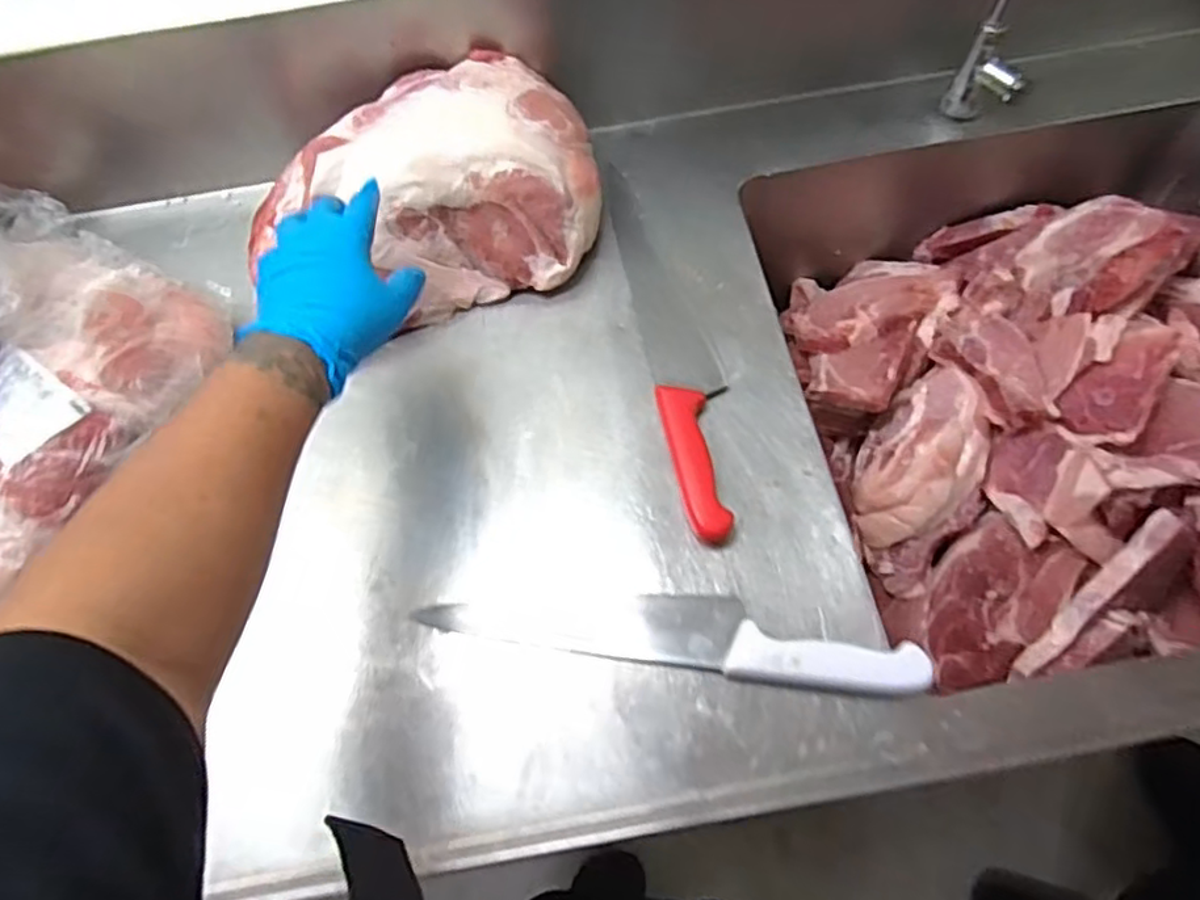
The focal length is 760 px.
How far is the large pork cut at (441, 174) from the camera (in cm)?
69.3
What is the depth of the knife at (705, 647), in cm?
55.4
